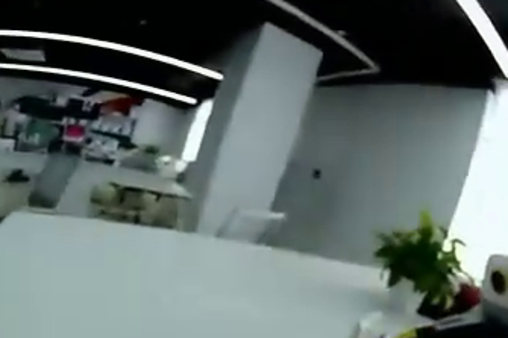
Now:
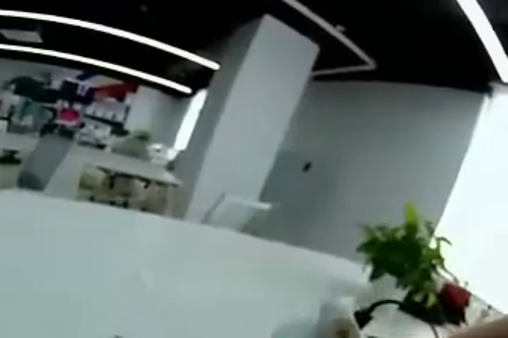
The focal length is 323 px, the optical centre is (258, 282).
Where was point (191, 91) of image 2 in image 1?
[197, 102]
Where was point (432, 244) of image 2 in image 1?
[447, 247]
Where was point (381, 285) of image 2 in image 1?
[399, 290]
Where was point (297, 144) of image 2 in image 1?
[306, 151]
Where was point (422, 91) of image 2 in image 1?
[426, 92]
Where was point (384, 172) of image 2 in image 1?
[394, 175]
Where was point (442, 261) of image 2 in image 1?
[457, 263]
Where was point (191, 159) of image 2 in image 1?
[201, 171]
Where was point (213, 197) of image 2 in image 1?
[226, 210]
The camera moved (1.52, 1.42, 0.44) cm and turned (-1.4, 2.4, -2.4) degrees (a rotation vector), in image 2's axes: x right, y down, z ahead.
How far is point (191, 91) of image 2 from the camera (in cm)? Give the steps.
Same point in image 1: (197, 102)
Lens distortion: too large to triangulate
Depth by eye ≈ 509.8 cm
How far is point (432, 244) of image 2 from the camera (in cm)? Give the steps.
Same point in image 1: (447, 247)
Lens distortion: too large to triangulate
Depth by eye ≈ 110.0 cm
